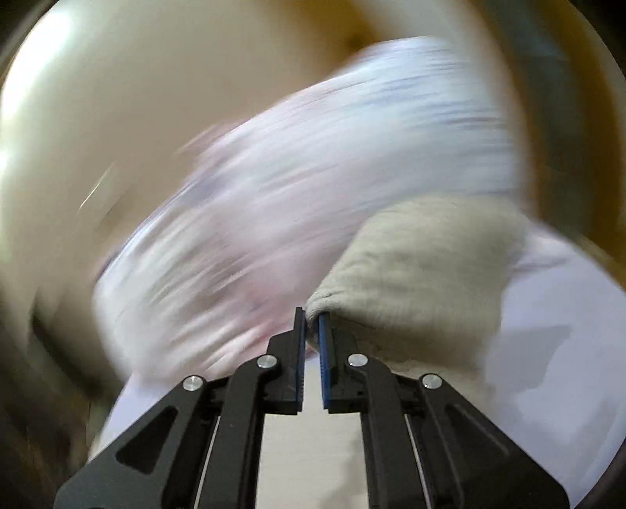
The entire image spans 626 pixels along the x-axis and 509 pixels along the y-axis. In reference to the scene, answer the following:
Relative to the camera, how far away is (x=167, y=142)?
40.0 centimetres

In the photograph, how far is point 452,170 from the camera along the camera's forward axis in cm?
20.6

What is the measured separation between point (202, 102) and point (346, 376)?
50.1 cm

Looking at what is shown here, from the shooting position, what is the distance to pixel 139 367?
1.308ft

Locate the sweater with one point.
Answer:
(423, 274)

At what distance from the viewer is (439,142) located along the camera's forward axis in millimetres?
201

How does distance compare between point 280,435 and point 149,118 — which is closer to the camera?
point 280,435

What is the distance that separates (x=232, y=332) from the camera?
35.6cm

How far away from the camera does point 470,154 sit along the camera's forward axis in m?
0.188

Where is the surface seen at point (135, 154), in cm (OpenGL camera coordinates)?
(-40.3, 23.6, -40.3)

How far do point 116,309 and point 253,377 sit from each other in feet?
1.773

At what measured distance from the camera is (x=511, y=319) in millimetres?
188

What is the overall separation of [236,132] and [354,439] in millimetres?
422

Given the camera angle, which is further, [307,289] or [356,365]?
[307,289]

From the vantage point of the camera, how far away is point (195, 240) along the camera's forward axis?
0.347 m

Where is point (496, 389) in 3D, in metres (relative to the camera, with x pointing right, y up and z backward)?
(0.169, -0.121, -0.145)

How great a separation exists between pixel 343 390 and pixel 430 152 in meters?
0.239

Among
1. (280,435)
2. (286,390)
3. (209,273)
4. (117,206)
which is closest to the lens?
(286,390)

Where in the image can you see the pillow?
[313,188]

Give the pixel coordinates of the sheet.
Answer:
(567, 352)
